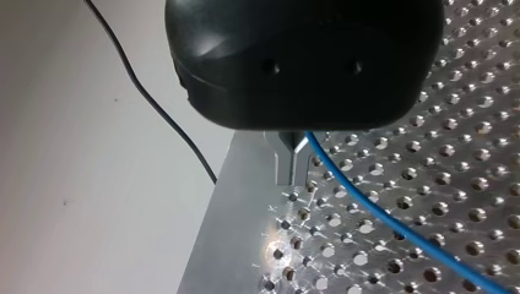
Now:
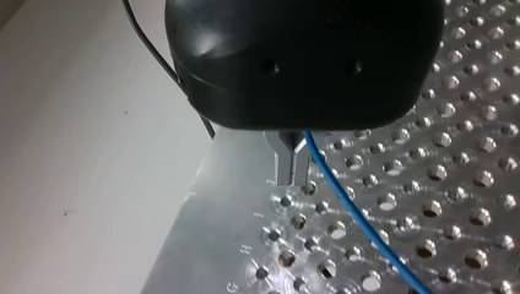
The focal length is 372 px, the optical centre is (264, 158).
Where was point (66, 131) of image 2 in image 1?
[57, 120]
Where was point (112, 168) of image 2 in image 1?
[106, 157]
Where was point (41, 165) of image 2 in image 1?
[35, 155]
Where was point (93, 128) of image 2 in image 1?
[84, 116]
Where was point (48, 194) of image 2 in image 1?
[45, 184]
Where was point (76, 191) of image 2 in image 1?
[73, 181]
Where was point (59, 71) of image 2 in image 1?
[44, 57]
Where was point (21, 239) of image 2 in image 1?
[22, 229]
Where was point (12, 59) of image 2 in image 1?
out of view
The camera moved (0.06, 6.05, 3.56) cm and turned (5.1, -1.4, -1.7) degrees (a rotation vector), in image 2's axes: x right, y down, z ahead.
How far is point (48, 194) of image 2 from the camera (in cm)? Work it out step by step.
In image 1: (45, 184)
Lens distortion: small
Corrected for the turn = (45, 184) rotated by (-5.1, 1.4, 1.7) degrees = (54, 211)
Shift in y = 211 - 194 = 17 px
Pixels from centre = 211 - 158 = 53 px
Depth = (focal length · move down - pixels from centre · move ahead) / shift = (372 · 6.05 - 53 · 3.56) / 17 = (2250.6 - 188.68) / 17 = 2061.92 / 17 = 121.3 cm
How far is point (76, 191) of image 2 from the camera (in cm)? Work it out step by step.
In image 1: (73, 181)
Lens distortion: small
Corrected for the turn = (73, 181) rotated by (-5.1, 1.4, 1.7) degrees = (82, 208)
Shift in y = 208 - 191 = 17 px
Pixels from centre = 208 - 158 = 50 px
Depth = (focal length · move down - pixels from centre · move ahead) / shift = (372 · 6.05 - 50 · 3.56) / 17 = (2250.6 - 178) / 17 = 2072.6 / 17 = 121.9 cm
